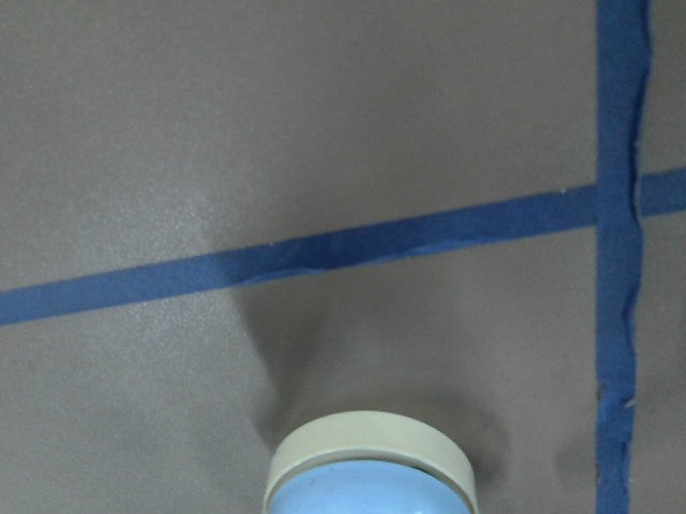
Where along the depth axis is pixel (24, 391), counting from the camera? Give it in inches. 6.5 inches.
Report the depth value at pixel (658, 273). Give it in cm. 13.1 centimetres.
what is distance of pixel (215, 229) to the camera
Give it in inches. 5.2 inches.
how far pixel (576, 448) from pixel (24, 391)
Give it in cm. 18.1 centimetres.
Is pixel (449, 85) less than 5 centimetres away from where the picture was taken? No.
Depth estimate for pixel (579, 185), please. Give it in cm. 12.1 centimetres.
